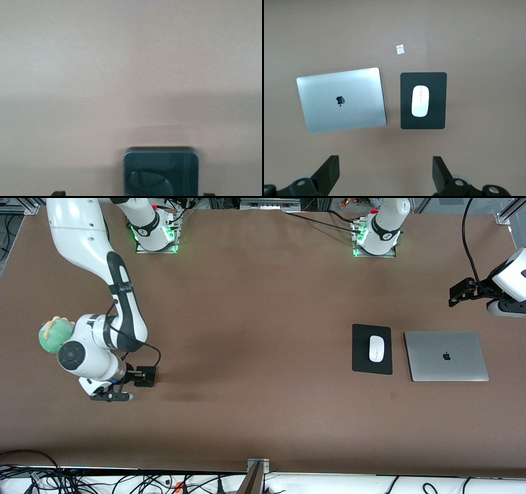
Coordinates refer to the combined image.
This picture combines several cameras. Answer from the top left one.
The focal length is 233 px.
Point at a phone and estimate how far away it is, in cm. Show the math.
Pixel: (162, 188)
Opposite edges: (124, 188), (198, 188)
Apparent size = 198 - 124 = 74 px
Physical size ≈ 7.4 cm
Distance = focal length * physical size / apparent size = 233 * 7.4 / 74 = 23.3 cm
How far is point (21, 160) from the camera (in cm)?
24.3
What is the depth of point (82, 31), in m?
0.222
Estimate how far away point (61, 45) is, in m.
0.225
